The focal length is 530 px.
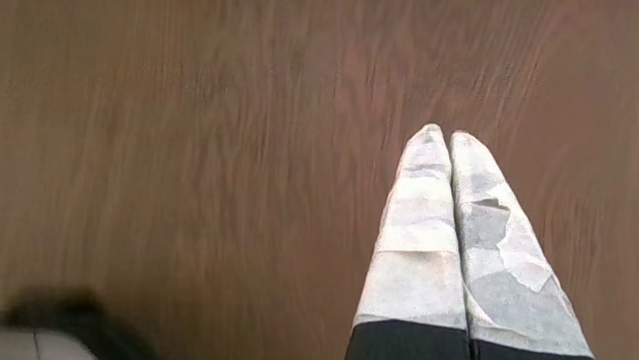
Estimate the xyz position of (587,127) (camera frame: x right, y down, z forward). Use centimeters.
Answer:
(33.7, -6.6, 62.6)

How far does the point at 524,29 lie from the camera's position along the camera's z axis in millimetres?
642

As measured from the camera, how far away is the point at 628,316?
605 mm

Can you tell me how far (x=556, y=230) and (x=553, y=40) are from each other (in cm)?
24.2

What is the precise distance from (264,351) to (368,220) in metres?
0.20

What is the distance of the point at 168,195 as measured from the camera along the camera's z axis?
66.9 cm

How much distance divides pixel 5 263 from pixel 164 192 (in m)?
0.20

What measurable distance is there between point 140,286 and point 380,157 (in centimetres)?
32.4

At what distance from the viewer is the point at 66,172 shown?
68.4 centimetres

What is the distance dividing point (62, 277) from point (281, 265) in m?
0.26

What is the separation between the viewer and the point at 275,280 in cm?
64.8

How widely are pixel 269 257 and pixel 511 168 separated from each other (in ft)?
1.03

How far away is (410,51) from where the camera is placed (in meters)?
0.66

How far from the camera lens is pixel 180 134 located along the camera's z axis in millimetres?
675

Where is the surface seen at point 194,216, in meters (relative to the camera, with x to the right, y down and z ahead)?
(-0.147, 0.044, 0.664)

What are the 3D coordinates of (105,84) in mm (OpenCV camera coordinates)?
(-258, -117, 689)

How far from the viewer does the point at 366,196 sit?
64.6 cm

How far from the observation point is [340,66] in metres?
0.66
